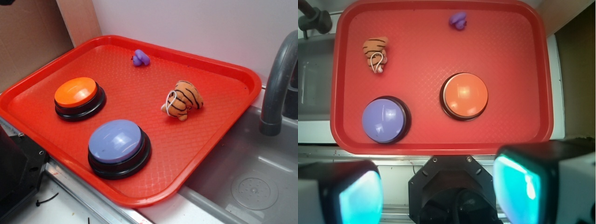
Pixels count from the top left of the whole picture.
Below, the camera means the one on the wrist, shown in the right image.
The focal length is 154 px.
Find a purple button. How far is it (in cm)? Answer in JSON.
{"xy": [383, 120], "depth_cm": 24.6}
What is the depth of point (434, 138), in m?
0.282
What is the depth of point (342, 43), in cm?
28.1
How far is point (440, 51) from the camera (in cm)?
29.0
